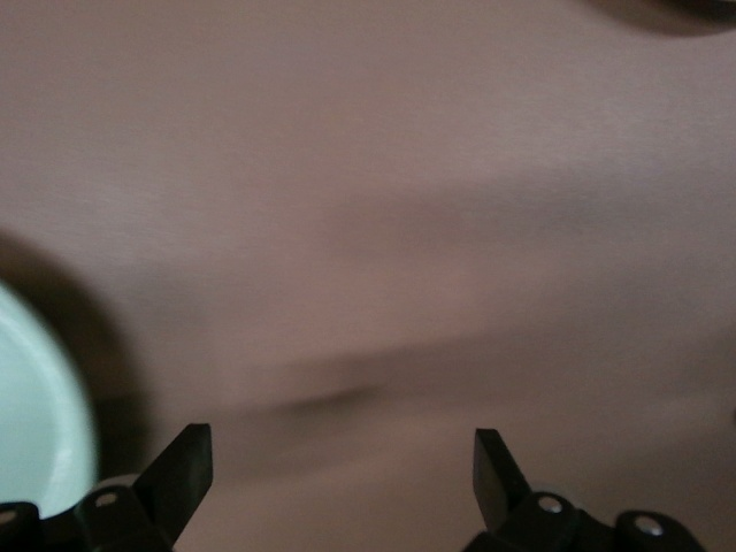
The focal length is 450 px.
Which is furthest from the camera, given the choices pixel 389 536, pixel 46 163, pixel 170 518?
pixel 389 536

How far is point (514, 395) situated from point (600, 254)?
8.3cm

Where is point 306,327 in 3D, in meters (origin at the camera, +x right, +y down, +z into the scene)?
(-0.031, 0.022, 0.214)

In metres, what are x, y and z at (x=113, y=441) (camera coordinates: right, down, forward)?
(-0.125, 0.077, 0.213)

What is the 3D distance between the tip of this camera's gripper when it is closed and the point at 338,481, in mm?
73

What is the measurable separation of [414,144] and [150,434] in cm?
18.8

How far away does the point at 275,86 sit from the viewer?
7.86 inches

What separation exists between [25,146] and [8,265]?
5.4 centimetres

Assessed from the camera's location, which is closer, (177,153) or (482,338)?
(177,153)

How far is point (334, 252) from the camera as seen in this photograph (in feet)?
0.69

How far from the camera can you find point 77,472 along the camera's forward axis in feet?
0.65

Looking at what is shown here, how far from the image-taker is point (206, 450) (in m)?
0.15

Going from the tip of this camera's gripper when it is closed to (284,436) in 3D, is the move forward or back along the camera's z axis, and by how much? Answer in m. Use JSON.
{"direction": "forward", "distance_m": 0.056}

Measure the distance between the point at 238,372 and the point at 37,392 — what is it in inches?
3.57

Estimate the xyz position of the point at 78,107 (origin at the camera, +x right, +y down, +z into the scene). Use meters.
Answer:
(-0.129, -0.076, 0.195)

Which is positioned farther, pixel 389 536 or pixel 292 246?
pixel 389 536

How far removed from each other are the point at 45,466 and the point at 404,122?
23.2cm

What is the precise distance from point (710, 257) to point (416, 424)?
17.2 centimetres

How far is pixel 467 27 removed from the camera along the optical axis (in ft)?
0.66

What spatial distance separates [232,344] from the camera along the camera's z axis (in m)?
0.21

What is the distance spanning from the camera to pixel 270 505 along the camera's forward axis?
8.83 inches

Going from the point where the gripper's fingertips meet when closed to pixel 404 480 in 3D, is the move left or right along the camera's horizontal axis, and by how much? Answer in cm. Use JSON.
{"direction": "right", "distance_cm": 2.7}

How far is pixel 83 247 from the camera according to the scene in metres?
0.20

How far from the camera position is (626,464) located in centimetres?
23.7

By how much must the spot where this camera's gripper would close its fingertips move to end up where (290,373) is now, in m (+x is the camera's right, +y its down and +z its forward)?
(-0.029, -0.017, 0.052)

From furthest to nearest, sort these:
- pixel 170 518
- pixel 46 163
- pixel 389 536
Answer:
pixel 389 536
pixel 46 163
pixel 170 518
